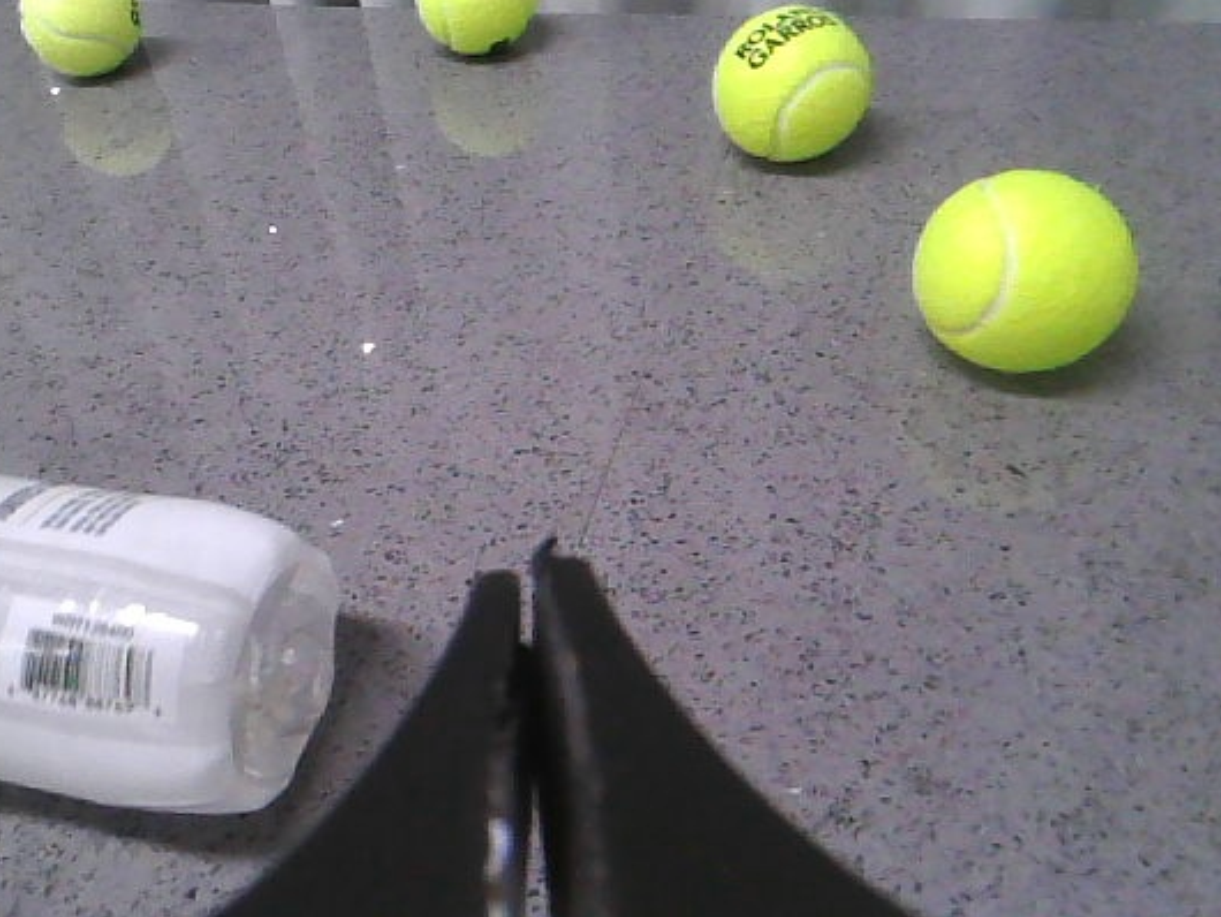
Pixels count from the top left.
Width-wise, the tennis ball at [793, 72] comes in at sixty-seven millimetres.
The scene depth at the tennis ball at [793, 72] is four hundred seventy millimetres.
